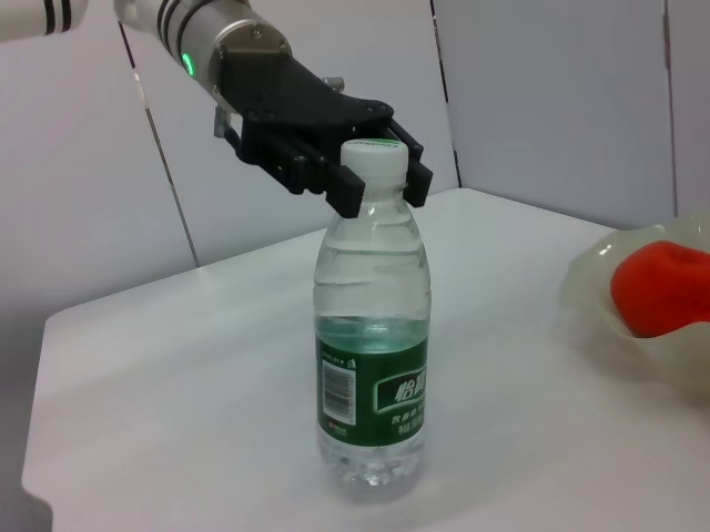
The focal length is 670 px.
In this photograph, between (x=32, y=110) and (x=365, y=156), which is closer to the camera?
(x=365, y=156)

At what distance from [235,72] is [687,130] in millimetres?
413

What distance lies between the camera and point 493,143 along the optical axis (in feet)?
2.986

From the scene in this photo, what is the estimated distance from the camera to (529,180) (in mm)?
857

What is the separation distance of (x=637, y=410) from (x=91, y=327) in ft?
1.975

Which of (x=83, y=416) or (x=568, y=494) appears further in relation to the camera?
(x=83, y=416)

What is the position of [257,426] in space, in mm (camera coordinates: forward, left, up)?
(504, 78, -119)

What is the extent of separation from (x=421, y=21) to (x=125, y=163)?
442mm

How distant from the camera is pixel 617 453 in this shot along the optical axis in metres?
0.393

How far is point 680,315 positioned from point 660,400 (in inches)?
2.47

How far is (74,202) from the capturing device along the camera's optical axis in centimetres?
85.0

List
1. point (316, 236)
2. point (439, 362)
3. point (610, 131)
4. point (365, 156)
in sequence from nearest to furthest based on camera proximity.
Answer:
point (365, 156)
point (439, 362)
point (610, 131)
point (316, 236)

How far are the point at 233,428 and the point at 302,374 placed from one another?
8.1 centimetres

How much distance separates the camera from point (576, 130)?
74.3cm

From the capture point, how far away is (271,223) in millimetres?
952

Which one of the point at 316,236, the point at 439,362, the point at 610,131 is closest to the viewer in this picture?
the point at 439,362

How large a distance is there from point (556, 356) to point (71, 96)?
646 millimetres

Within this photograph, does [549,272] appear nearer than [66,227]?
Yes

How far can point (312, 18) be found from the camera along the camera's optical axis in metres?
0.887

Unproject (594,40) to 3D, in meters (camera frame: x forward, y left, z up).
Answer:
(0.674, -0.230, 0.226)

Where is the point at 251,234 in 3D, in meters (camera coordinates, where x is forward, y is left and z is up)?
(0.947, 0.157, 0.047)

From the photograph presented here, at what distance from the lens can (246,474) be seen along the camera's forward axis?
44.9cm

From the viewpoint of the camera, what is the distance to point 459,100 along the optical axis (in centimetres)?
95.1
